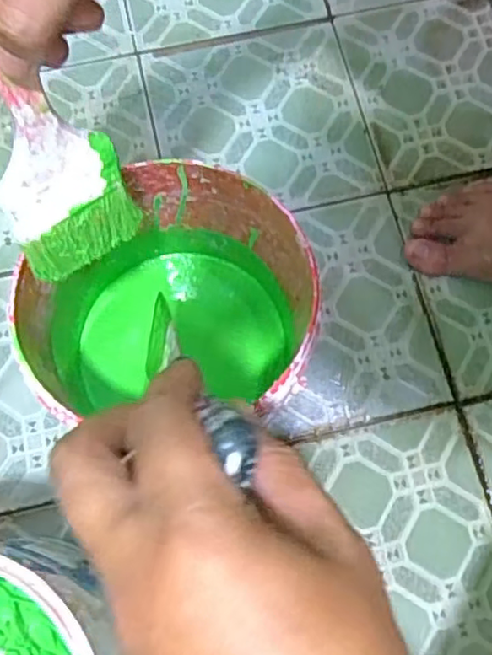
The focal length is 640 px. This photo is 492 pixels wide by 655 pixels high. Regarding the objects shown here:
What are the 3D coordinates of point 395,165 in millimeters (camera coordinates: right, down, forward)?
(145, -158, 617)

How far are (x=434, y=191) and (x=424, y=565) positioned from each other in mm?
332

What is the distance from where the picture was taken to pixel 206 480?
6.80 inches

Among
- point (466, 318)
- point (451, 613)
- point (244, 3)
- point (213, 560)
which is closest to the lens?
point (213, 560)

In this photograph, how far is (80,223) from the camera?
32.7 centimetres

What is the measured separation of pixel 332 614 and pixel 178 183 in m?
0.320

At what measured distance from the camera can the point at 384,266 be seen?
58.9 centimetres

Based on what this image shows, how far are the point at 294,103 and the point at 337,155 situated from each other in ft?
0.233

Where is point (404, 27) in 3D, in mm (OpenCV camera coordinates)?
(166, -315, 654)

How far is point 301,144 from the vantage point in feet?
2.030

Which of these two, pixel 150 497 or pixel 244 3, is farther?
pixel 244 3

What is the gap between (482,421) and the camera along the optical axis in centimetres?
55.9

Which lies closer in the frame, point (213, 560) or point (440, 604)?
point (213, 560)

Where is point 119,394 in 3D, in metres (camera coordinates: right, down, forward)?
(-0.103, 0.054, 0.524)

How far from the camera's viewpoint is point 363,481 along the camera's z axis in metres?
0.544

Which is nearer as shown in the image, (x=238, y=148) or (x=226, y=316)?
(x=226, y=316)

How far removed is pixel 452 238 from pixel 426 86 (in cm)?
17.5

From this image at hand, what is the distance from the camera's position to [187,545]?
0.161 meters

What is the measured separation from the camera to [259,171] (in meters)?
0.608

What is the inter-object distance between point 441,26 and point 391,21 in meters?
0.054

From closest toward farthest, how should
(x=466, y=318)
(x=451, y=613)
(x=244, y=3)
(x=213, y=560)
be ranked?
(x=213, y=560), (x=451, y=613), (x=466, y=318), (x=244, y=3)

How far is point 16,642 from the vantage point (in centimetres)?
47.3

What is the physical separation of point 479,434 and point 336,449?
0.124 m
